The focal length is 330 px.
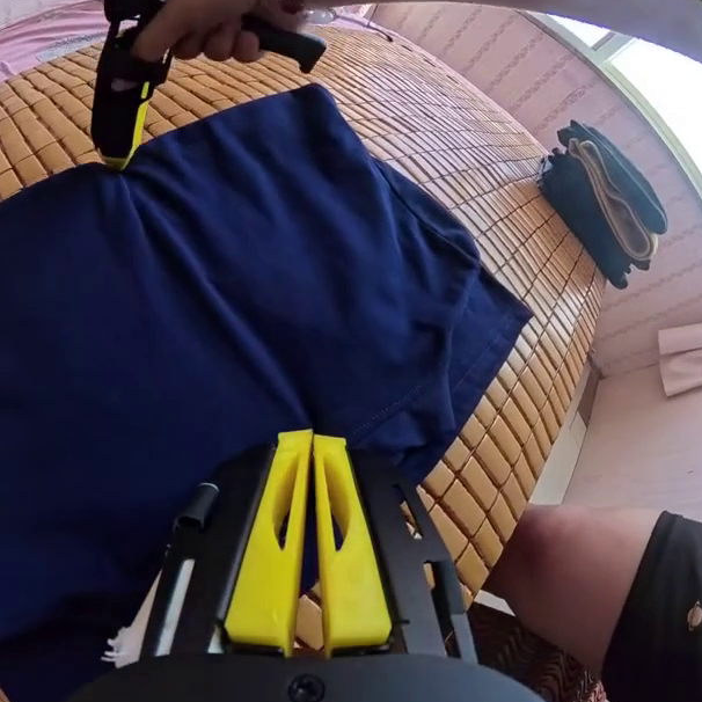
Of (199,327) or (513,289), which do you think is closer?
(199,327)

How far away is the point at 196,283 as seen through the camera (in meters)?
0.157

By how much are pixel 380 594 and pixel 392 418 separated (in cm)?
11.5

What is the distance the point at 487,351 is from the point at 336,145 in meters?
0.205

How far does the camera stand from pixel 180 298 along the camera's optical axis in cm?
15.1

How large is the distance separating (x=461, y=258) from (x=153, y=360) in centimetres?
22.9

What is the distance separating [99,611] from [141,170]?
24.9 cm

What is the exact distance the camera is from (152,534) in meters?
0.103

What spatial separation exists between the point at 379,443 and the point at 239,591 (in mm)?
115

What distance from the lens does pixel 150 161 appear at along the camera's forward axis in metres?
0.182

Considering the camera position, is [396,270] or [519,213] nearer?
[396,270]

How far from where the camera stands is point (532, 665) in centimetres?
19.3

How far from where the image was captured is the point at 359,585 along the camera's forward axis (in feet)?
0.197

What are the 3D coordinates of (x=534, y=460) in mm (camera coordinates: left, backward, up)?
(-141, -219, -75)

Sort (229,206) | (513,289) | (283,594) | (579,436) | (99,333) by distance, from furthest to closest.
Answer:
(579,436), (513,289), (229,206), (99,333), (283,594)

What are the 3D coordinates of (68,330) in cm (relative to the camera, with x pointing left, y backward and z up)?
(13.2, -12.1, 1.8)

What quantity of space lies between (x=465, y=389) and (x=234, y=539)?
0.174m

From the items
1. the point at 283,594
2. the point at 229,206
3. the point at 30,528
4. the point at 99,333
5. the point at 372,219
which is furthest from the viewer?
the point at 372,219

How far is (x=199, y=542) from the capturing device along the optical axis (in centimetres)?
6.4

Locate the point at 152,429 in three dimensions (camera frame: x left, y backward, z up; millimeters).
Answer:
(85, -120, -30)

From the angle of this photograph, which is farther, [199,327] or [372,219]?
[372,219]

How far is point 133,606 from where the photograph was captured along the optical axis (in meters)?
0.087

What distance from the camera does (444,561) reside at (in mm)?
68
